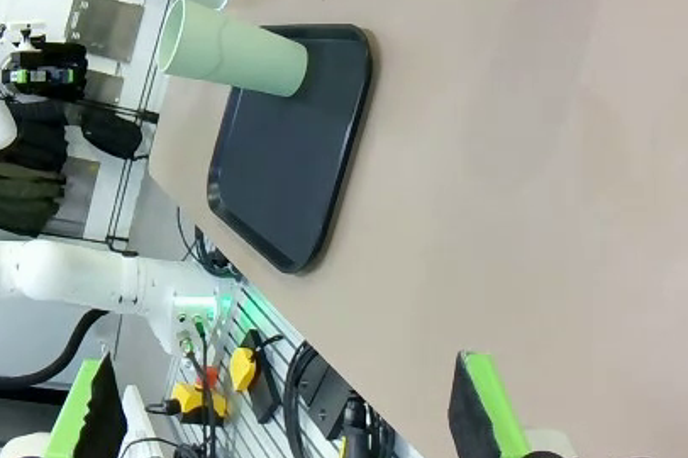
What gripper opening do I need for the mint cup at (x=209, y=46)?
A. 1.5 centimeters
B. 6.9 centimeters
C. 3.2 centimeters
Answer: B. 6.9 centimeters
